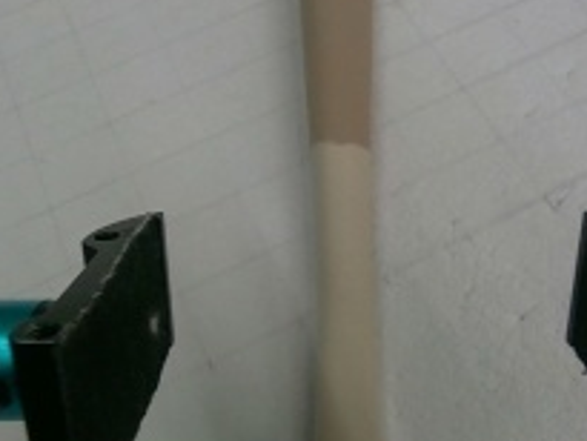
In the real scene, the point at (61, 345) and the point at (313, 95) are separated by twelve centimetres, point to point.
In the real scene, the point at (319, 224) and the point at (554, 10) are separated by ten centimetres, point to point.
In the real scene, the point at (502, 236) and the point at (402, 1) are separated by eight centimetres, point to point.
